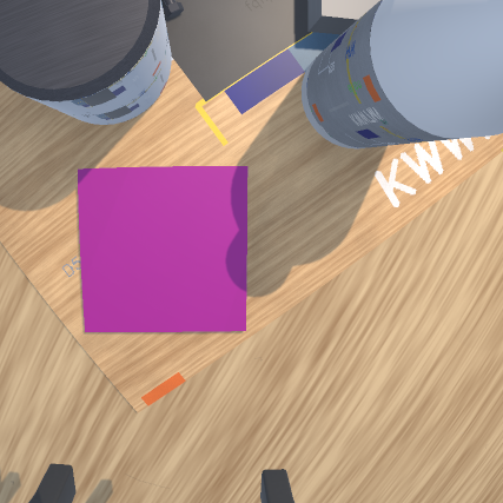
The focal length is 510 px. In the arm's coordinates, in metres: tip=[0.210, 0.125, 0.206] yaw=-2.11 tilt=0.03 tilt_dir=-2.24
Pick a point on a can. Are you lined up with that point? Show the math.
Can: pixel (79, 53)
Spot straight below the gripper: (181, 297)
Gap right in the picture: about -0.035 m
Gap up in the picture: about 0.118 m
Picture right, in the arm's axes = (cos(yaw), sin(yaw)) = (cos(-2.11), sin(-2.11)) = (-0.513, -0.858)
Picture up, in the arm's axes = (-sin(yaw), cos(yaw)) = (0.858, -0.513)
Move = gap right * picture right + gap up * picture up = -0.035 * (-0.513, -0.858) + 0.118 * (0.858, -0.513) = (0.119, -0.031) m
New position = tip + move = (0.210, 0.125) + (0.119, -0.031) = (0.329, 0.094) m
Distance to move = sqrt(0.119^2 + (-0.031)^2) = 0.123 m
Lined up (within 0.02 m)? 0.123 >= 0.02, so no
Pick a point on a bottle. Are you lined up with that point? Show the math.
Bottle: pixel (452, 66)
Spot straight below the gripper: (181, 297)
Gap right in the picture: about 0.083 m
Gap up in the picture: about 0.107 m
Picture right, in the arm's axes = (cos(yaw), sin(yaw)) = (cos(-2.11), sin(-2.11)) = (-0.513, -0.858)
Picture up, in the arm's axes = (-sin(yaw), cos(yaw)) = (0.858, -0.513)
Move = gap right * picture right + gap up * picture up = 0.083 * (-0.513, -0.858) + 0.107 * (0.858, -0.513) = (0.049, -0.126) m
New position = tip + move = (0.210, 0.125) + (0.049, -0.126) = (0.259, -0.001) m
Distance to move = sqrt(0.049^2 + (-0.126)^2) = 0.135 m
Lined up (within 0.02 m)? 0.135 >= 0.02, so no
